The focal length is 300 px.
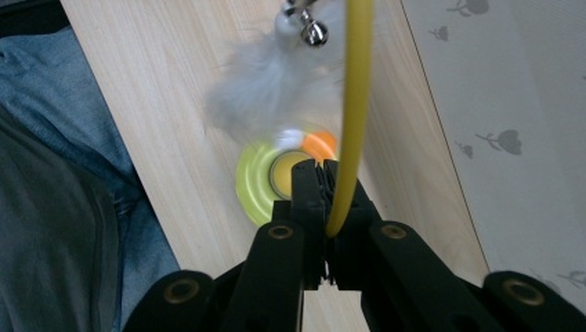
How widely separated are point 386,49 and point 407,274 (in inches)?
10.37

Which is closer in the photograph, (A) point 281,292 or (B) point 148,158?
(A) point 281,292

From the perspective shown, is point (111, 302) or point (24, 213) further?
point (111, 302)

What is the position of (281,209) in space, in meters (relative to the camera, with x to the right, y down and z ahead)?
(-0.004, 0.015, 0.103)

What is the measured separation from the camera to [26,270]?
0.225m

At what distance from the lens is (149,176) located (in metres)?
0.275

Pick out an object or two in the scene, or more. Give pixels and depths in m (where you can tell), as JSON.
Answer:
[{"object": "white feather tuft", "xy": [259, 93], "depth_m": 0.274}, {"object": "small bell", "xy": [314, 31]}, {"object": "thin yellow wand", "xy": [355, 112]}]

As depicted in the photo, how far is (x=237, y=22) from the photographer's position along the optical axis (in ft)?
0.887

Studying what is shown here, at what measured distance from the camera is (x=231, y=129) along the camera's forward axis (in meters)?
0.276

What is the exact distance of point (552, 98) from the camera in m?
0.164

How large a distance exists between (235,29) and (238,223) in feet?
0.582

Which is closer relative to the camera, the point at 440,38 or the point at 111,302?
the point at 440,38

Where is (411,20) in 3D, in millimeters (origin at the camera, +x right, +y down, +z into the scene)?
(107, -131, 268)

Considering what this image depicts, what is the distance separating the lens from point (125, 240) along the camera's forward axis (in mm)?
308

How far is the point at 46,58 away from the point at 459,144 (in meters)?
0.390

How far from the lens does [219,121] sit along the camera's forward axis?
0.275 metres

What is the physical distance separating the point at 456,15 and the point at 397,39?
2.78 inches

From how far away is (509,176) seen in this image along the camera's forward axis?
217mm
